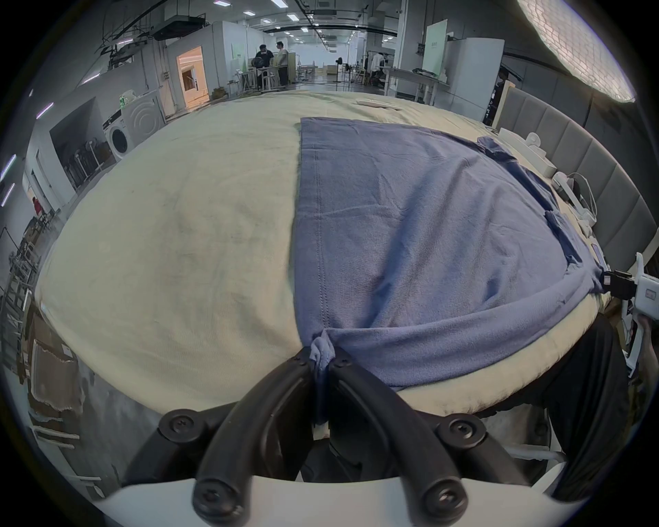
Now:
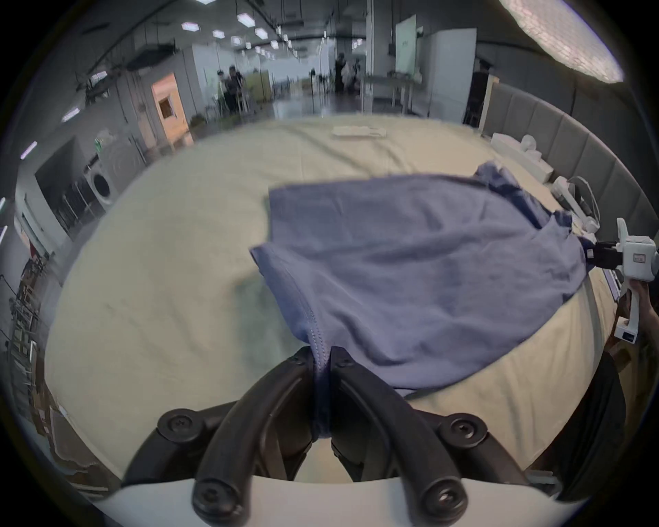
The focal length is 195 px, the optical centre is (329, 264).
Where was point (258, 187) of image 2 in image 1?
[290, 120]
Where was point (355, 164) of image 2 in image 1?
[373, 117]
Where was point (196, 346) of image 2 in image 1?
[221, 193]
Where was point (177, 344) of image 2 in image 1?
[201, 195]
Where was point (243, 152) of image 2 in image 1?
[274, 105]
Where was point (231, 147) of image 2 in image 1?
[262, 102]
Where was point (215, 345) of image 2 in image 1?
[240, 190]
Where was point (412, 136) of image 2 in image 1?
[425, 114]
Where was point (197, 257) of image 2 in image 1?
[233, 151]
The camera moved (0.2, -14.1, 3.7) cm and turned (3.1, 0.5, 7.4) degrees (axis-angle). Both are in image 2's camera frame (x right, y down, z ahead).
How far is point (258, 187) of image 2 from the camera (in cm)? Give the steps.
Same point in image 1: (290, 120)
Lens distortion: too large to triangulate
Estimated depth ≈ 32.4 cm
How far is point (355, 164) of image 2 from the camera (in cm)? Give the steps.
Same point in image 1: (373, 117)
Lens distortion: too large to triangulate
Estimated depth ≈ 36.2 cm
